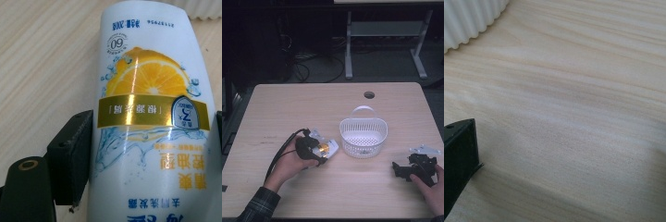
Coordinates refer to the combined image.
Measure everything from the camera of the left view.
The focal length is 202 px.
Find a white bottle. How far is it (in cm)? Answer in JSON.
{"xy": [155, 134], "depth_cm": 7.0}
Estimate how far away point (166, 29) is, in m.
0.087
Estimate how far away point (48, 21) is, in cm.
14.0
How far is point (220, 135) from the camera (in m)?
0.085
